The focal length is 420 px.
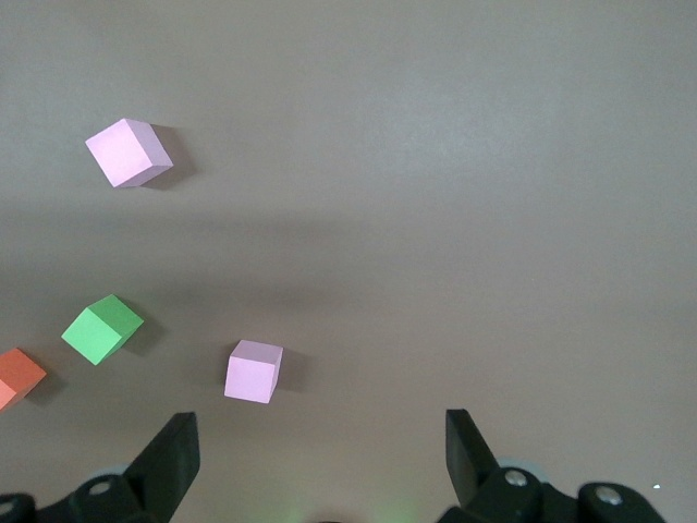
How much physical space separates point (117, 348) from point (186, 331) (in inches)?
3.73

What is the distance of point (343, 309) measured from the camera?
0.603m

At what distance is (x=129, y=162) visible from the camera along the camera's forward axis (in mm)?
505

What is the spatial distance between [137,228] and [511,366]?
570mm

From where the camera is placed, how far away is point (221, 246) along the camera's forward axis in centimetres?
58.9

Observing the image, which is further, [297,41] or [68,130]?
[68,130]

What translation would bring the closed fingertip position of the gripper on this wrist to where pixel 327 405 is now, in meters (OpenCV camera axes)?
(-0.026, 0.157, 0.476)

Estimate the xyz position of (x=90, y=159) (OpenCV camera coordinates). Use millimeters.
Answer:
(-353, -141, 567)

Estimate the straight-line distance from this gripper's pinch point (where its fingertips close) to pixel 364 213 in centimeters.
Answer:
42.6

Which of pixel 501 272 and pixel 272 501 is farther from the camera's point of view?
pixel 272 501

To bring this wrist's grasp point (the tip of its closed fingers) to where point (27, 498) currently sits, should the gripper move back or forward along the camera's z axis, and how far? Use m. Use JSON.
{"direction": "back", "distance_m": 0.065}

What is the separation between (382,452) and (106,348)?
16.88 inches

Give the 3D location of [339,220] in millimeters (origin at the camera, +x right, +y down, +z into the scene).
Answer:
(-16, -58, 573)

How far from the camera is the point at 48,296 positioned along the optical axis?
0.616m

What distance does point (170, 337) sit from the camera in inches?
24.54

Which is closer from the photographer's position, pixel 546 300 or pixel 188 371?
pixel 546 300

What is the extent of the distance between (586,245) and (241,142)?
0.483m

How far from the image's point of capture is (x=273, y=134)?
55.0 cm

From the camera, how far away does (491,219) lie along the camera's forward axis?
56.4 cm

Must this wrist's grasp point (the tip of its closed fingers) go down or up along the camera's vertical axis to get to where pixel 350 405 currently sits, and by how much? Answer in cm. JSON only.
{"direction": "down", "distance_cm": 15.7}

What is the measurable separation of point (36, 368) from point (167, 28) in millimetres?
519

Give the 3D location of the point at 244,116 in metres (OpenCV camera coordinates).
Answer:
(-0.139, -0.191, 0.546)

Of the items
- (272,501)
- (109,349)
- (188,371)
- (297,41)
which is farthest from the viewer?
(272,501)

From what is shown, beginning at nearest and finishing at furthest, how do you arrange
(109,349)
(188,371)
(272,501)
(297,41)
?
(297,41) → (109,349) → (188,371) → (272,501)

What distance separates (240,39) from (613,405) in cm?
72.9

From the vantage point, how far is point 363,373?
0.625 metres

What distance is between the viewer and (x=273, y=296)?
1.977 feet
